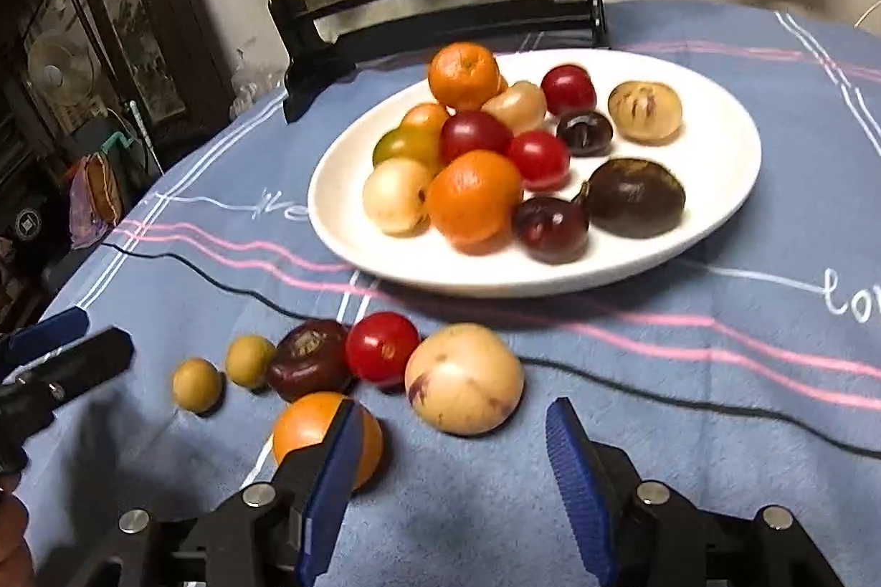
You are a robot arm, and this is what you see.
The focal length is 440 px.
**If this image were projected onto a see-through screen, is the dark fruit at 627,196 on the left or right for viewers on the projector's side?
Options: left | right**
right

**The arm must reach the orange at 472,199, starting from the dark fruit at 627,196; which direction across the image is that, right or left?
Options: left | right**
left

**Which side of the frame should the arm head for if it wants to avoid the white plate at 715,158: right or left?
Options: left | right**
left

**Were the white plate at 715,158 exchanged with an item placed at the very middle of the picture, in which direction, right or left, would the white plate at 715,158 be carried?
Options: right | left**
left

